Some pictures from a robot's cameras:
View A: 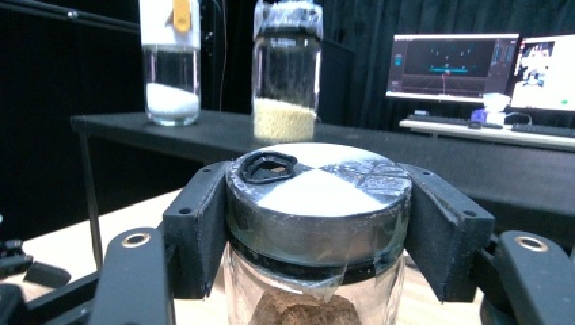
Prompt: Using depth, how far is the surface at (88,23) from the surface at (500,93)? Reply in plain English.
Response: Looks like 1.874 m.

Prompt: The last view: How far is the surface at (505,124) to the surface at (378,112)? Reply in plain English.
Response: About 0.749 m, straight-line.

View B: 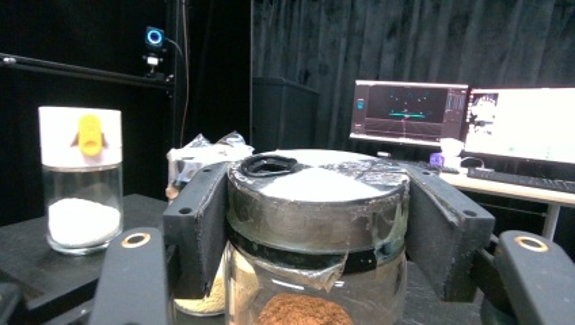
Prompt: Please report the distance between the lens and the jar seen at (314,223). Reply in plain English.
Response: 0.068 m or so.

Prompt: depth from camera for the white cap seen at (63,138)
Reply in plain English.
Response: It's about 0.234 m away.

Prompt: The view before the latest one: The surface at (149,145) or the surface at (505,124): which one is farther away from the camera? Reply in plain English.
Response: It's the surface at (505,124).

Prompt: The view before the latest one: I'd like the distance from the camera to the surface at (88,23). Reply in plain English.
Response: 1.028 m, roughly.

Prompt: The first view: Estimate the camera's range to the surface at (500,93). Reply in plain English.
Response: Around 1.513 m.

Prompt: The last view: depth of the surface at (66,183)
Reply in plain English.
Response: Approximately 0.245 m.

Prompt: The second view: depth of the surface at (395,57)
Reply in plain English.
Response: I'd estimate 1.914 m.

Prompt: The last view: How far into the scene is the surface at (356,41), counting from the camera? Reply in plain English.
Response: 2.018 m, roughly.

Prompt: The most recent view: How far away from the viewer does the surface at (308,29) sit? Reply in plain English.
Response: Somewhere near 2.156 m.

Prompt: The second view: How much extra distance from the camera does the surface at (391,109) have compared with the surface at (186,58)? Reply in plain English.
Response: The surface at (391,109) is 0.243 m farther back.

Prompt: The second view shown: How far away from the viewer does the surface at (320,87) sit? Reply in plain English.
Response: The depth is 2.149 m.

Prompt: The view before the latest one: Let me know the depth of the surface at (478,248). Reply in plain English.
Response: It's roughly 0.068 m from the lens.

